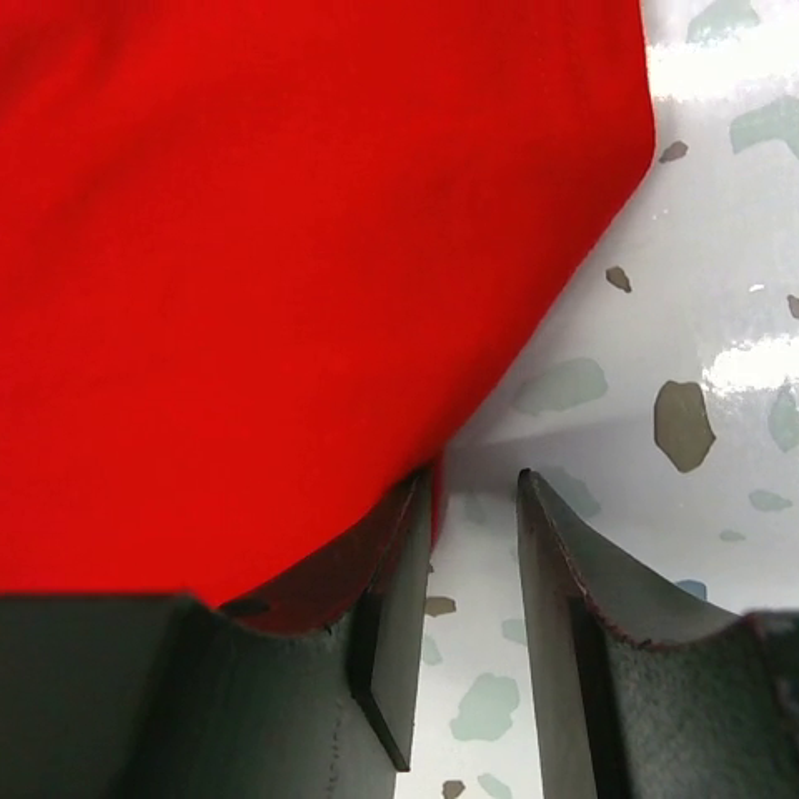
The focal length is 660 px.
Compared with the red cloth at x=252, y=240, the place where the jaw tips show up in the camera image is lower.
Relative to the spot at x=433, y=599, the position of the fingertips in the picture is higher.
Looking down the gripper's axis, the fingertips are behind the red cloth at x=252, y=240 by 39mm.
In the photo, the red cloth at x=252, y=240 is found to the left of the gripper.
